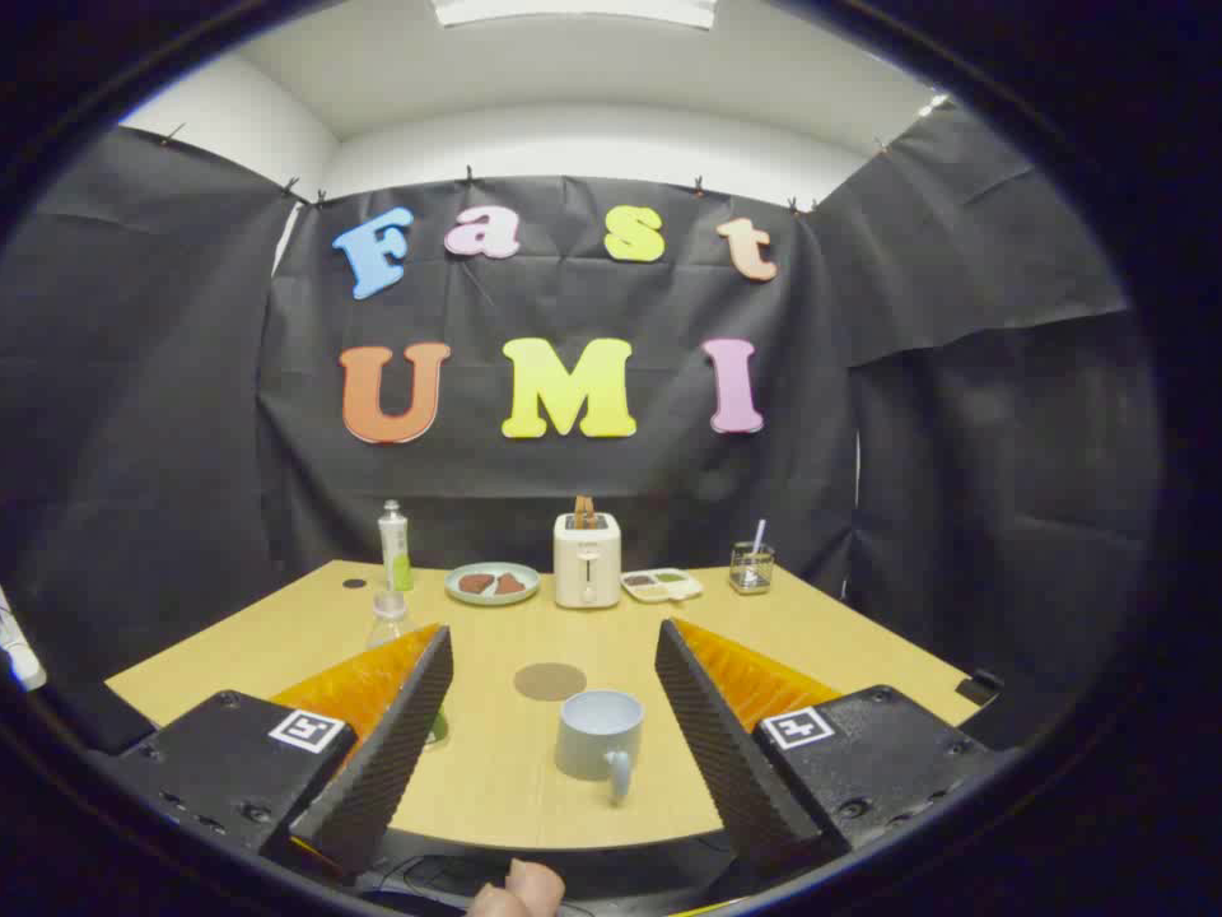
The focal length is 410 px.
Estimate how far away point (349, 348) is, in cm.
102.2
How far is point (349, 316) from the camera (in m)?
1.026
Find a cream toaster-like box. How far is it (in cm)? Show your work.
Pixel: (582, 545)
Endpoints: (554, 560), (620, 560)
Size in pixels = 620 - 554 = 66 px
Physical size ≈ 12.0 cm
Depth = focal length × physical size / size in pixels = 410 × 12.0 / 66 = 74.5 cm
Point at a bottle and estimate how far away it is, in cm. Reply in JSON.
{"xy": [396, 526], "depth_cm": 77.9}
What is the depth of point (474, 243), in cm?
104.1
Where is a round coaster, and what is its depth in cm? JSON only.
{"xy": [549, 679], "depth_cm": 45.5}
